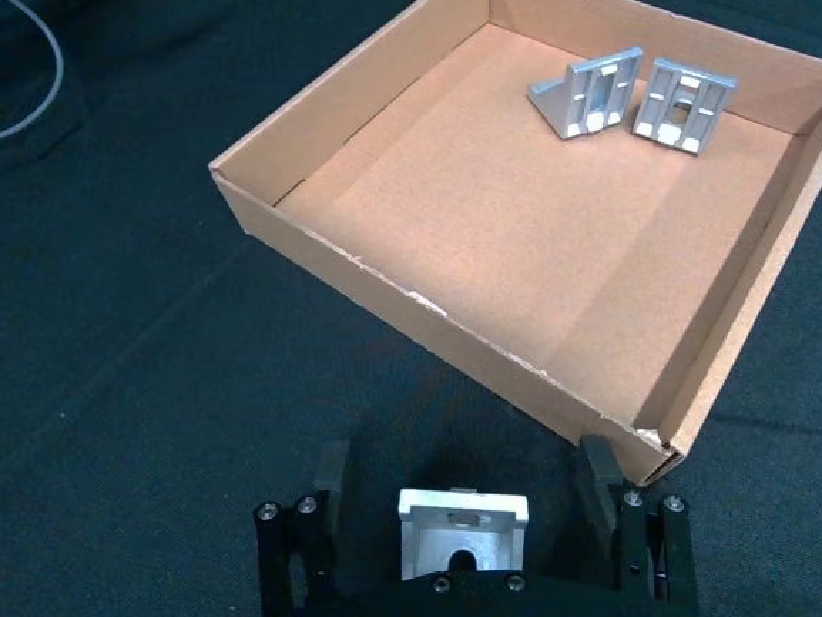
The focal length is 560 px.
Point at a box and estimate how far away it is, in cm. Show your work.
Position in the image: (591, 274)
Edges: (335, 65), (769, 287)
Size in the image = √((769 - 335)² + (287 - 65)²) = 487 px
True size ≈ 19.9 cm
Depth = focal length · true size / size in the image = 560 · 19.9 / 487 = 22.9 cm
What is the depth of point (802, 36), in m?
0.317
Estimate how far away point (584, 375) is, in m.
0.211
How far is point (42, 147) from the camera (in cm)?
30.1
